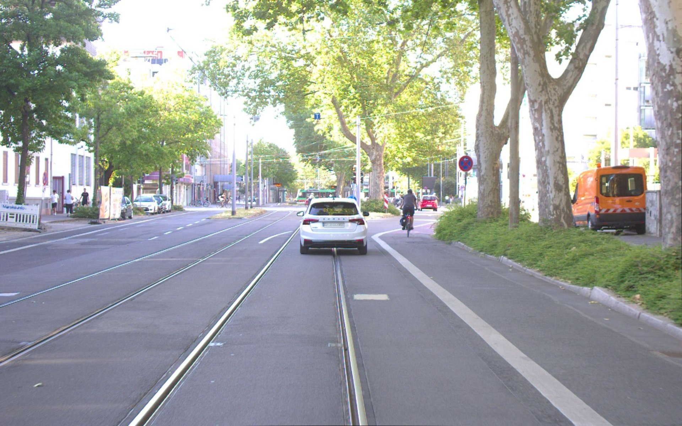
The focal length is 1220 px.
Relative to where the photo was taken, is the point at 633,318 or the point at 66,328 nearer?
the point at 66,328

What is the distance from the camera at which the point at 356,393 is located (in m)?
9.25

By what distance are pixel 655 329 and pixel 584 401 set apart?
5434mm

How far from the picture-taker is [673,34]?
17.1m

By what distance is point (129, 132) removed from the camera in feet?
248

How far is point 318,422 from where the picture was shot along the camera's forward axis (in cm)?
797

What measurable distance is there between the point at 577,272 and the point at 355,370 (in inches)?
442

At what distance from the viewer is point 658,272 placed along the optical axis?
54.0ft

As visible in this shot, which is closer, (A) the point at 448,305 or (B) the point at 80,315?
(B) the point at 80,315

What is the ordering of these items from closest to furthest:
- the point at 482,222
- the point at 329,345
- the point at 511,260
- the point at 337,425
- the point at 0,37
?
1. the point at 337,425
2. the point at 329,345
3. the point at 511,260
4. the point at 482,222
5. the point at 0,37

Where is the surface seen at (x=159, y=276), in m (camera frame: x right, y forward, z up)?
(-3.19, 21.65, -1.20)

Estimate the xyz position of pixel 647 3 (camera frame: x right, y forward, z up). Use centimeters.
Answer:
(442, 1745, 293)

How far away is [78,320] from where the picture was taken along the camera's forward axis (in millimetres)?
14317

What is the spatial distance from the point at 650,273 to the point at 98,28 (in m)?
39.4

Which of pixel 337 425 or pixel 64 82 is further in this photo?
pixel 64 82

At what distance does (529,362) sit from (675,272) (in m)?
5.81

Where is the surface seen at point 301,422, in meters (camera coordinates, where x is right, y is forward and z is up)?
(-0.25, 8.04, -1.41)

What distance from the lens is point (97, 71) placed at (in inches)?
2047

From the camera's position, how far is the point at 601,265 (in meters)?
19.3

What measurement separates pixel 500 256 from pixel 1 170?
42.4m

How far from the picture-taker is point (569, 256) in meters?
22.1

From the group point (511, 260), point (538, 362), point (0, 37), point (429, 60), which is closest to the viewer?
point (538, 362)

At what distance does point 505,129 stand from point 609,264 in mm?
19864
